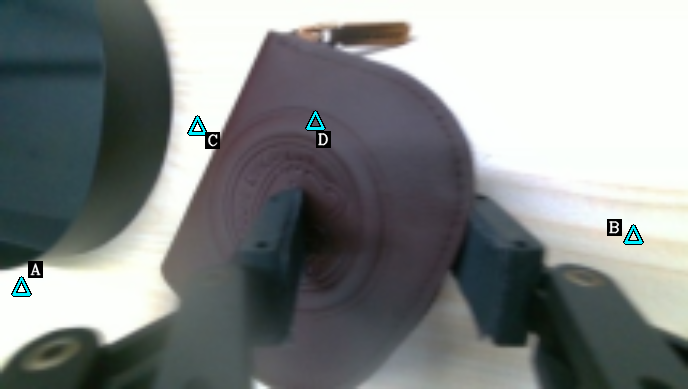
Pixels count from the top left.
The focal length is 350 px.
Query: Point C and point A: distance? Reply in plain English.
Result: The Euclidean distance from point C to point A measures 0.14 metres.
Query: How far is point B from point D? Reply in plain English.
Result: The real-world distance between point B and point D is approximately 0.10 metres.
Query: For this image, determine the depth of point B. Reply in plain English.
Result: By my estimate, point B is 0.10 metres from the camera.
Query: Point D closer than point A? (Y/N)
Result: Y
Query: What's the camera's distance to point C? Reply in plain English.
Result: The scene depth at point C is 0.15 metres.
